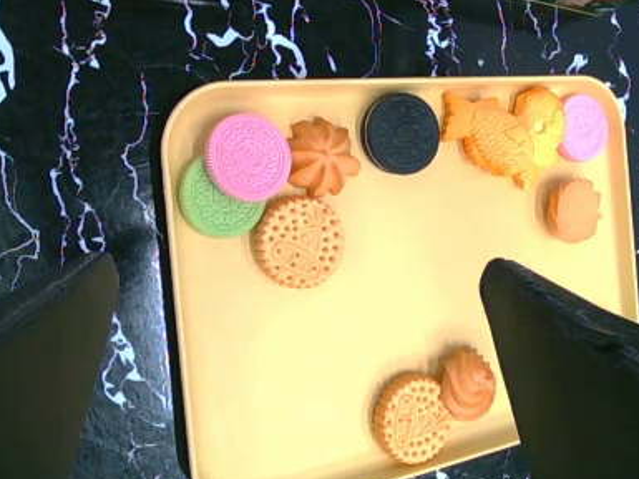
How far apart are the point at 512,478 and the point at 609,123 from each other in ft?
0.785

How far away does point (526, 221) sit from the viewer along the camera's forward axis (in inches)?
16.10

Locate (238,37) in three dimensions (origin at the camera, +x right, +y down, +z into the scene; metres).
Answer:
(-0.042, -0.105, 0.328)

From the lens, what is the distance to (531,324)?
122 mm

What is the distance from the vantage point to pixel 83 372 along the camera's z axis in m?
0.131

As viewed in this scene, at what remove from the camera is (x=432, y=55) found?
0.378 m

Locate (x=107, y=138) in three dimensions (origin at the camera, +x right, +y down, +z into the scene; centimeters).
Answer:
(-10.1, -4.8, 30.3)

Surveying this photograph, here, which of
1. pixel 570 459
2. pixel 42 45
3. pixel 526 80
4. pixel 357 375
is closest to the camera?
pixel 570 459

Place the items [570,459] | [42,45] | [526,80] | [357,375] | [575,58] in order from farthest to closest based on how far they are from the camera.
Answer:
[575,58] > [526,80] > [357,375] > [42,45] > [570,459]

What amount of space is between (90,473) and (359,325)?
153mm

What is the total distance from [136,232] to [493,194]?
214 millimetres

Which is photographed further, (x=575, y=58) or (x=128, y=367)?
(x=575, y=58)

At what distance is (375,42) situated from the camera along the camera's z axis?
1.188 ft

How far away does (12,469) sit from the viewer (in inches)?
3.96

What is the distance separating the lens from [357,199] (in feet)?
1.174

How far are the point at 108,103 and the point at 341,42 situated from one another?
131 millimetres

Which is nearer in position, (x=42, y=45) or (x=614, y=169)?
(x=42, y=45)

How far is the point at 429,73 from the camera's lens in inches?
14.87

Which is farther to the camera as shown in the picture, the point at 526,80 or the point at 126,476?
the point at 526,80

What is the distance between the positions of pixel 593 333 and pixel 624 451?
17 mm

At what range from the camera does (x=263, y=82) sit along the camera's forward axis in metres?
0.324

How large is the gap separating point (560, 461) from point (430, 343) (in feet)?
0.902

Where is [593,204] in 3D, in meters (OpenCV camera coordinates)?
(0.174, -0.023, 0.413)
